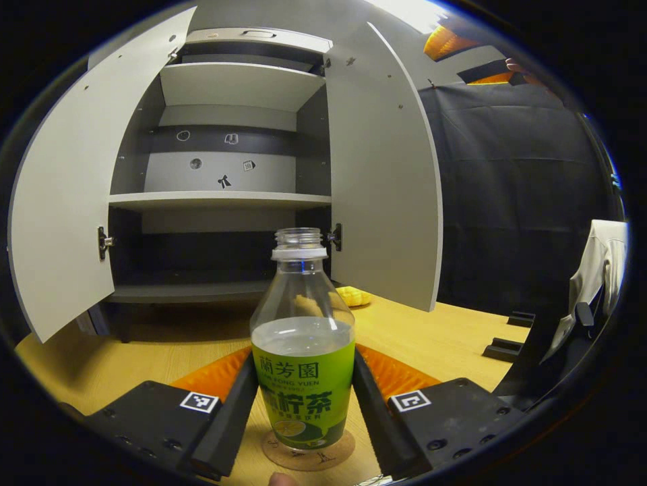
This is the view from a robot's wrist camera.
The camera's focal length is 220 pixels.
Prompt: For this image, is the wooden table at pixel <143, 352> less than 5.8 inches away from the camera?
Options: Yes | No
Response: Yes

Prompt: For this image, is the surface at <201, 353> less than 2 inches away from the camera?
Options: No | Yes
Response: No

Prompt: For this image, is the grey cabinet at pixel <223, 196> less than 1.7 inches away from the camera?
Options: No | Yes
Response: No

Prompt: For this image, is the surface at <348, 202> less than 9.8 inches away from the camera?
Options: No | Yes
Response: Yes

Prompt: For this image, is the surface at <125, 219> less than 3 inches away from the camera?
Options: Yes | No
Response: No

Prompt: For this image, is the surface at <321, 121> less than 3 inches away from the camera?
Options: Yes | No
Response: No

